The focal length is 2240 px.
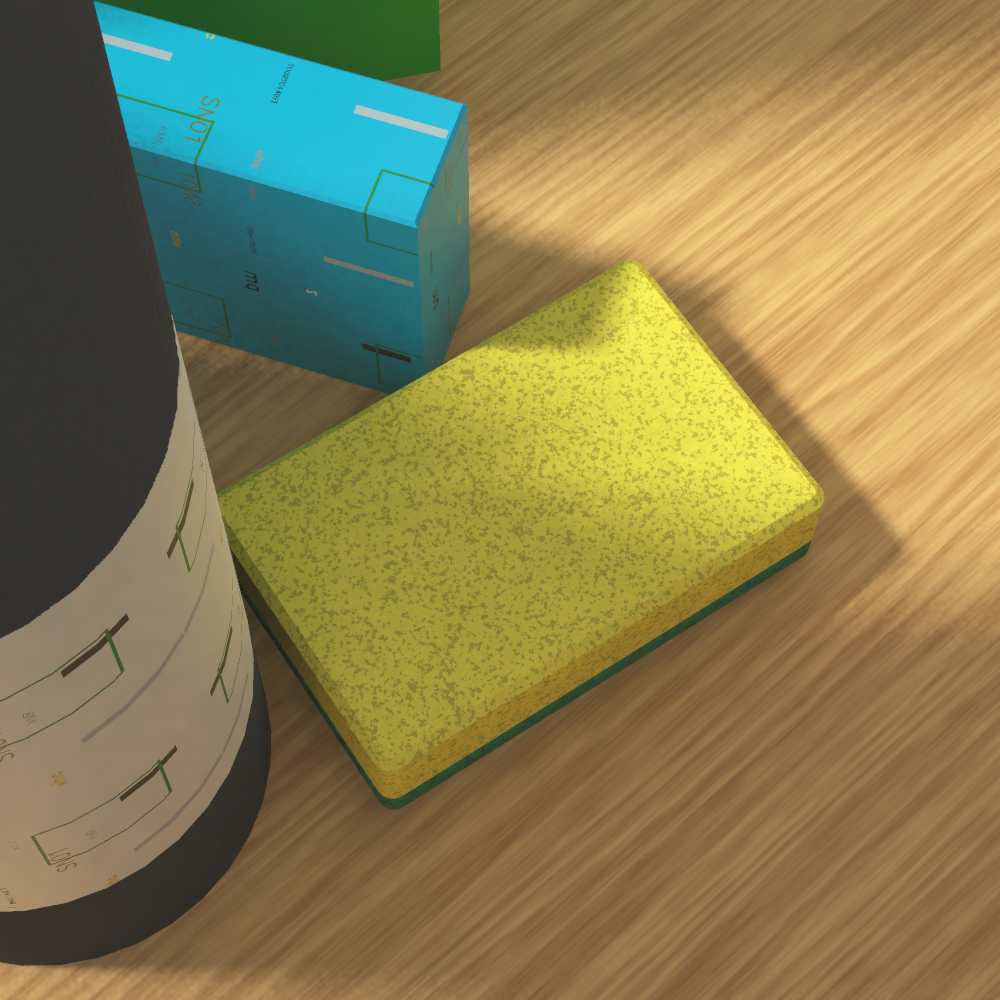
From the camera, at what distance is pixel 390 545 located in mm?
448

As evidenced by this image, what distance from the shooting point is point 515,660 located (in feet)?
1.436

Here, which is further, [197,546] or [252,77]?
[252,77]

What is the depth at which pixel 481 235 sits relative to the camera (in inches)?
20.13

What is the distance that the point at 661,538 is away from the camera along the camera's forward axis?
449 mm

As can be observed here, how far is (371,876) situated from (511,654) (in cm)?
5.3

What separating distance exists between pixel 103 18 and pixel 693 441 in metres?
0.146

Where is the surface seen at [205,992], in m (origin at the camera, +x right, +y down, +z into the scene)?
(-0.057, 0.096, 0.436)

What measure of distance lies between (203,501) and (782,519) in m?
0.147

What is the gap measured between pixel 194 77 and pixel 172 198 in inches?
0.96

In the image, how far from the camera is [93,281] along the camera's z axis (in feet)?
0.863

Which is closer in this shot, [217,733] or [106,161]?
[106,161]

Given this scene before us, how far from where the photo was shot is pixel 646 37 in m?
0.536

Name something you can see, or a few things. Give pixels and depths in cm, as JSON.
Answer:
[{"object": "sponge", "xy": [515, 529], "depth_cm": 45.0}]

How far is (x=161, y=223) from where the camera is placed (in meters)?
0.458

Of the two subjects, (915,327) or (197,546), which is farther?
(915,327)

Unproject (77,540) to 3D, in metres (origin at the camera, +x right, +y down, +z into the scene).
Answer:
(-0.056, 0.005, 0.296)

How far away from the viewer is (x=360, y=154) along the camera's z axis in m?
0.433
